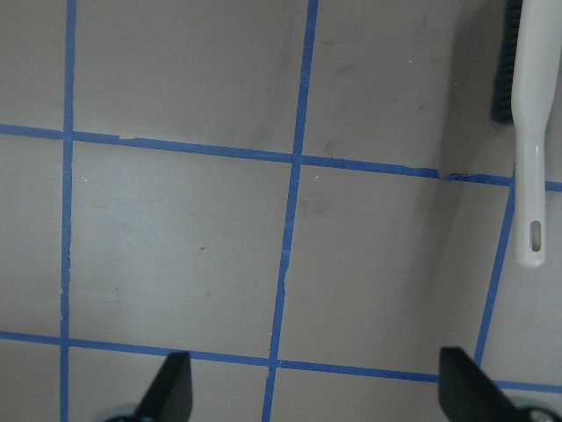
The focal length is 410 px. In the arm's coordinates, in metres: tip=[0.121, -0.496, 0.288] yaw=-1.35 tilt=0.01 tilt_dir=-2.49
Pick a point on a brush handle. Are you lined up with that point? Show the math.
Brush handle: pixel (539, 39)
Spot straight below the gripper: (294, 235)
Error right in the picture ≈ 0.220 m
Error up in the picture ≈ 0.181 m
Picture right, in the arm's axes = (cos(yaw), sin(yaw)) = (cos(-1.35), sin(-1.35)) = (0.219, -0.976)
Picture up, in the arm's axes = (-sin(yaw), cos(yaw)) = (0.976, 0.219)
Move = error right × picture right + error up × picture up = 0.220 × (0.219, -0.976) + 0.181 × (0.976, 0.219) = (0.225, -0.175) m
New position = tip + move = (0.121, -0.496) + (0.225, -0.175) = (0.346, -0.671) m
Length of the move = √(0.225² + (-0.175)²) = 0.285 m
Lined up (within 0.02 m)? 0.285 ≥ 0.02, so no
